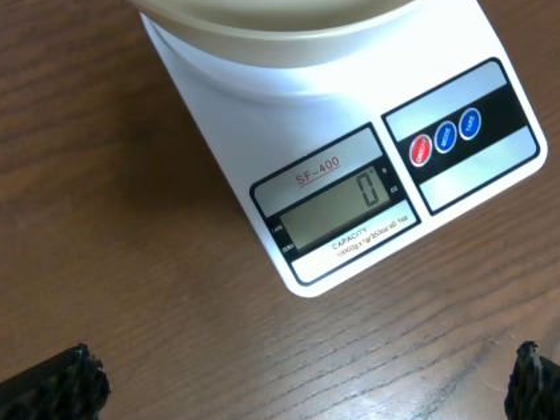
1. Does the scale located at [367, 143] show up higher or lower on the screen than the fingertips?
higher
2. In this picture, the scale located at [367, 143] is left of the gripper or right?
right
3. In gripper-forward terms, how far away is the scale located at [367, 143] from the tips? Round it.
about 0.14 meters
